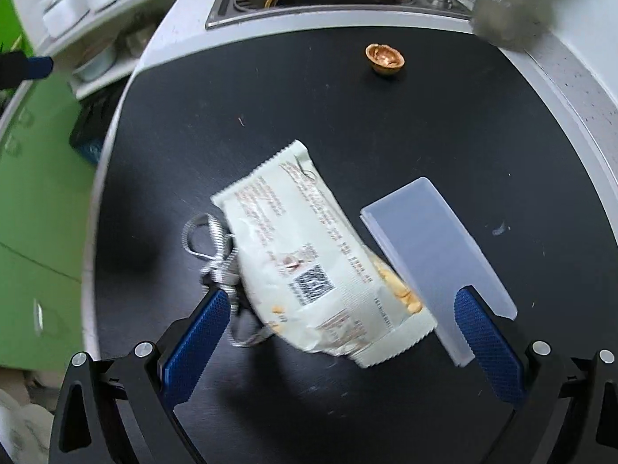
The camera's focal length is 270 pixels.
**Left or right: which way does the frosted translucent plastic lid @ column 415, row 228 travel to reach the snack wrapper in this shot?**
Left

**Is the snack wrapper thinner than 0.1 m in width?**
Yes

